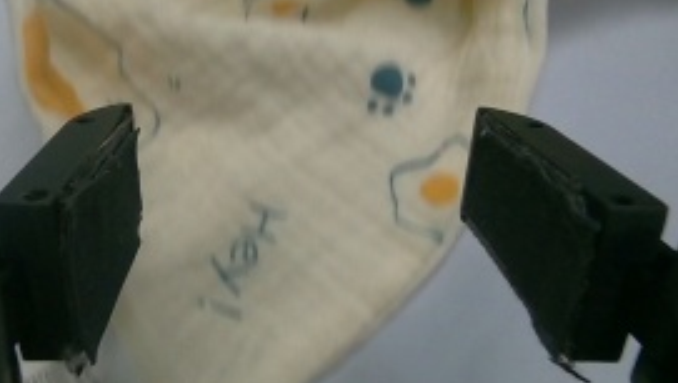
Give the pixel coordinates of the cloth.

(298, 46)

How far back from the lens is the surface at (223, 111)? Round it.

~15 cm.

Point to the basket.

I can't find the basket in this picture.

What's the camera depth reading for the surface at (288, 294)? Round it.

~13 cm.

